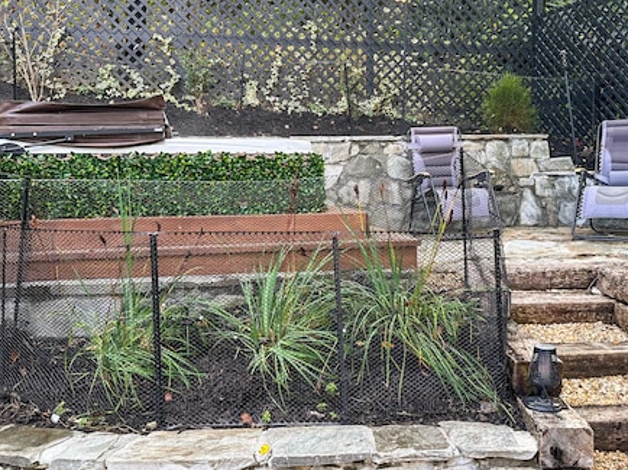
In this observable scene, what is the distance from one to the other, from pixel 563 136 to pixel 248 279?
4.72 m

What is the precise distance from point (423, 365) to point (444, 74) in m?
4.98

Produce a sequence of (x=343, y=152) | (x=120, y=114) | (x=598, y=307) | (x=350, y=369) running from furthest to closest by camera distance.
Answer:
(x=343, y=152), (x=120, y=114), (x=598, y=307), (x=350, y=369)

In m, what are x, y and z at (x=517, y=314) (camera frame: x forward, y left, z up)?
(3.54, -1.07, -0.42)

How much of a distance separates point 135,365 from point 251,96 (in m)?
4.66

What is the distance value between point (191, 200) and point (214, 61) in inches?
135

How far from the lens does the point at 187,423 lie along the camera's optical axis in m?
2.73

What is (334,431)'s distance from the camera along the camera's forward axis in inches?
98.2

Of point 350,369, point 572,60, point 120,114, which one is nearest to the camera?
point 350,369

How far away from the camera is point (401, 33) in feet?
23.9

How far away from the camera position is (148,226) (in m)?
3.86

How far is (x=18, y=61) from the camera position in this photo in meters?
6.73

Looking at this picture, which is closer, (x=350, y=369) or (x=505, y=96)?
(x=350, y=369)

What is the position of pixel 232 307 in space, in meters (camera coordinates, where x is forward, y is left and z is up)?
(3.38, 0.39, -0.35)

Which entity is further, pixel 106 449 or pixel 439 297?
pixel 439 297

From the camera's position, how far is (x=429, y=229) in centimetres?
551

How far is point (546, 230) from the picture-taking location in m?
5.77

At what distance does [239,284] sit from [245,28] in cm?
437

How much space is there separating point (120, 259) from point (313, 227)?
108 cm

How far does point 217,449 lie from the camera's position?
2.41 metres

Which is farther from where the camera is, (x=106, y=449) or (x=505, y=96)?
(x=505, y=96)

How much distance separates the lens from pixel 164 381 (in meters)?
2.93

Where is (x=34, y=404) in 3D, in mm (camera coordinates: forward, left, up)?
(2935, 1151, -699)
